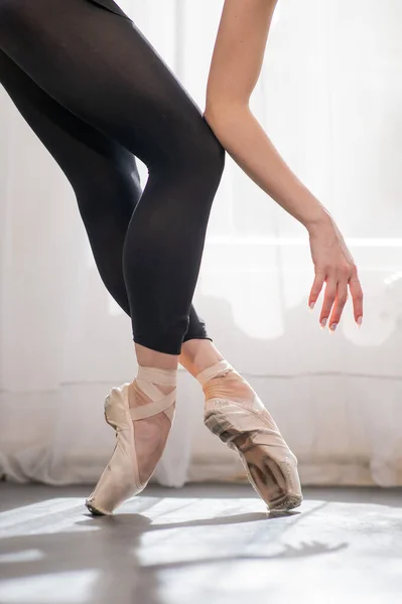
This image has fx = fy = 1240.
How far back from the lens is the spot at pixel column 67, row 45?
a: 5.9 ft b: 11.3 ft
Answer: a
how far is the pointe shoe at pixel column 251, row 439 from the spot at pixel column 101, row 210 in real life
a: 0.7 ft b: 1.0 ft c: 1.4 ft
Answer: c
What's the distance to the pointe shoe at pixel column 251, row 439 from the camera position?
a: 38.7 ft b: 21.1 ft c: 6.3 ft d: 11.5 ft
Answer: c
